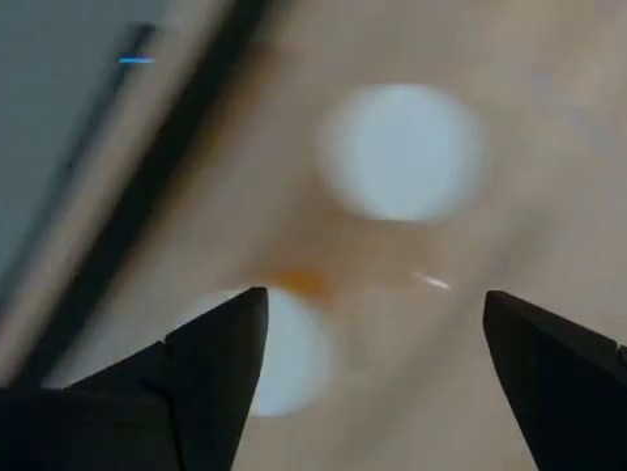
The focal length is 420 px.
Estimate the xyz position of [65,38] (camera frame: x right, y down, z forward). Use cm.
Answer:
(-11.8, -9.4, 21.1)

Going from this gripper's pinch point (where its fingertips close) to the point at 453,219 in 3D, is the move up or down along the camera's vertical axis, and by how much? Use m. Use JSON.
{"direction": "up", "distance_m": 0.028}

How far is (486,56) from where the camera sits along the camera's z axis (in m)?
0.197

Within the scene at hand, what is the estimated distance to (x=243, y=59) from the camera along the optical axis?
204mm

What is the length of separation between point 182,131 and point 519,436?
0.228 meters

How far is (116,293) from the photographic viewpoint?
0.712 feet

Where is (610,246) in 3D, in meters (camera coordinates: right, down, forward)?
(0.149, 0.006, 0.199)

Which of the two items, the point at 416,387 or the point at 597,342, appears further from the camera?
the point at 416,387

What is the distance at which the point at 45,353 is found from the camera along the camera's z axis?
0.222 m

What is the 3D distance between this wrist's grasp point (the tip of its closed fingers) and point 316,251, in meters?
0.103

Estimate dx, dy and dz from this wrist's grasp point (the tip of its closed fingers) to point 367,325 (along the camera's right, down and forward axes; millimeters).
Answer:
(9, 25, 102)

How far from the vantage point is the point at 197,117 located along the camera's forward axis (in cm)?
20.8

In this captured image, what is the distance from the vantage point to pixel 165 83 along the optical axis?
20.7 centimetres

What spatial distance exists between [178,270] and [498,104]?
17.6 centimetres

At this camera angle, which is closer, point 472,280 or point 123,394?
point 123,394

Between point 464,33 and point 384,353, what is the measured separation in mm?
161

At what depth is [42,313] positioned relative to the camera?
0.220 meters

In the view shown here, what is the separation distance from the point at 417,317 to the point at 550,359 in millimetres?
134

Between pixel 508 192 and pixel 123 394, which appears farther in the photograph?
pixel 508 192

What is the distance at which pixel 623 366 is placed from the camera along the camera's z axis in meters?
0.062

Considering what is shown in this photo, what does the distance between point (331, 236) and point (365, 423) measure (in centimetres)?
9.7

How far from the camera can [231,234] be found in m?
0.211

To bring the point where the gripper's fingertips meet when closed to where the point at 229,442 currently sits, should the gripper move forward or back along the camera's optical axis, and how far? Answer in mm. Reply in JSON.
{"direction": "back", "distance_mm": 25}

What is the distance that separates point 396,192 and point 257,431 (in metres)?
0.150

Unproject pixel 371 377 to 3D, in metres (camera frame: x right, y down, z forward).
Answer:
(0.030, 0.072, 0.211)
